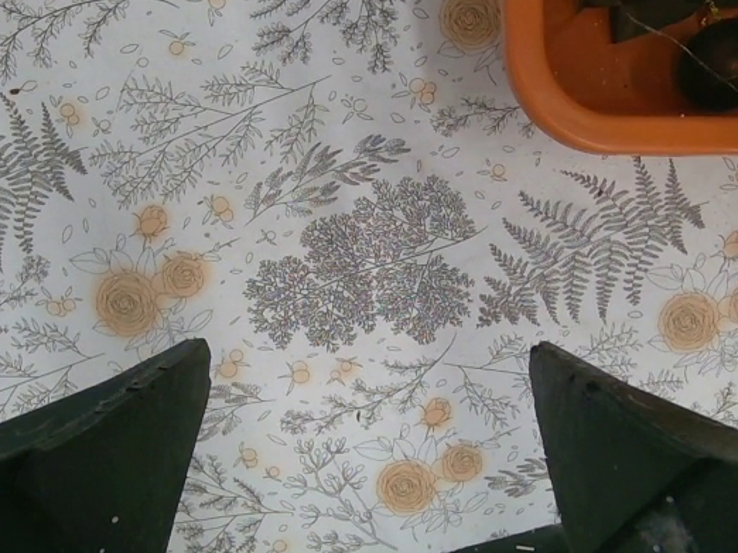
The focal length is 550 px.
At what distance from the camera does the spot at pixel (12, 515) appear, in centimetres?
Looks like 6.9cm.
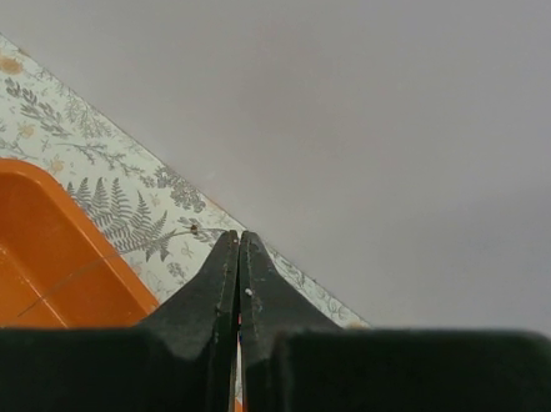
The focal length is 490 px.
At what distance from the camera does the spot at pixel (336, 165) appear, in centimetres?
Looks like 54.3cm.
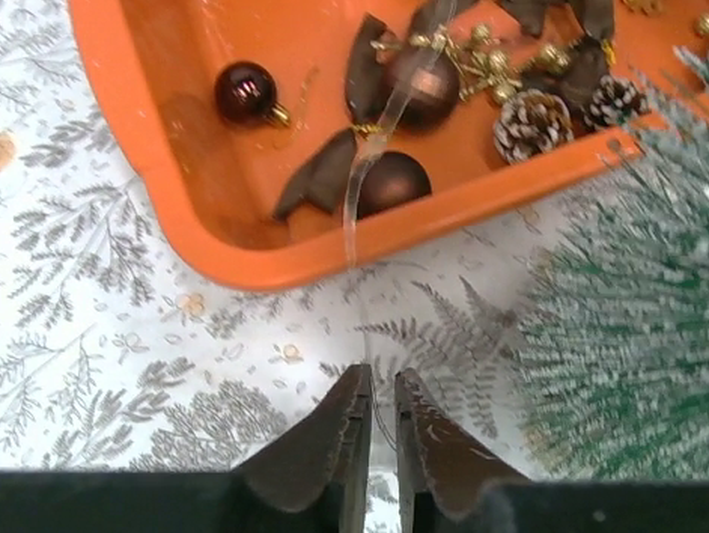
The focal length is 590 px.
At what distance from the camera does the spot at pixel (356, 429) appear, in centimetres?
Looks like 10.1cm.
